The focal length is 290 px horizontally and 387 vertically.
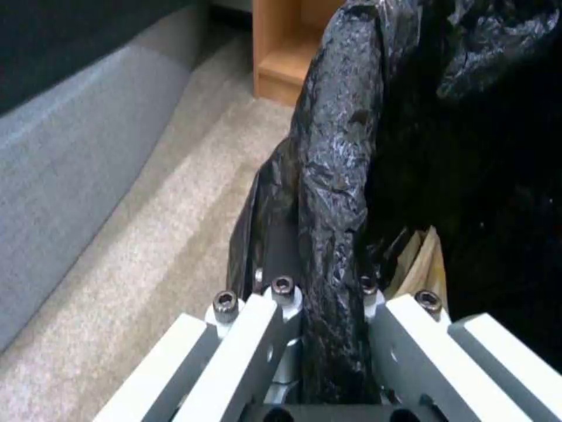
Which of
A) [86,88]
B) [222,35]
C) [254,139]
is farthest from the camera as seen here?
[222,35]

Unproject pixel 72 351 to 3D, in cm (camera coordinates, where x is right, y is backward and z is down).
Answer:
(-27.4, -37.0, 13.5)

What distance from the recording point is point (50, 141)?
1.223ft

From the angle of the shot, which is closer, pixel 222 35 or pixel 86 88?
pixel 86 88

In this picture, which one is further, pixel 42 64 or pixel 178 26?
pixel 178 26

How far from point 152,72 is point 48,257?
1.042ft

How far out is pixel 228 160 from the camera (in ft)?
1.981

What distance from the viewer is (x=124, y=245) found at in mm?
468

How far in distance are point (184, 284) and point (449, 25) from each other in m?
0.401

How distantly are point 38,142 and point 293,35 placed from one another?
0.658 meters

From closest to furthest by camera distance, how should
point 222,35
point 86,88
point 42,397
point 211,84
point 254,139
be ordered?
point 42,397, point 86,88, point 254,139, point 211,84, point 222,35

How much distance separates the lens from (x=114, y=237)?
0.476 metres

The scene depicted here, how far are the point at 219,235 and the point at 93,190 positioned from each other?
0.205 m

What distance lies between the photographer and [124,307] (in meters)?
0.408

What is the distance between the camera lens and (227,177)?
1.885ft

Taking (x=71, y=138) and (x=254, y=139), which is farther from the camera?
(x=254, y=139)

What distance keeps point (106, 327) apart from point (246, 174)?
1.017ft

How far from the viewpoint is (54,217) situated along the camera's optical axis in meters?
0.397

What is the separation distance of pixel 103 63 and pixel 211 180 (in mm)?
224

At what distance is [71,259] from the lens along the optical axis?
43.3cm

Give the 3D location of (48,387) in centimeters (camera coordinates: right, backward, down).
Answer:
(-28.4, -34.5, 15.8)

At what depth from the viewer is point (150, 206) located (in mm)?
521

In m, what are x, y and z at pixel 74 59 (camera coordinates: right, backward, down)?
(-0.287, -0.391, -0.158)
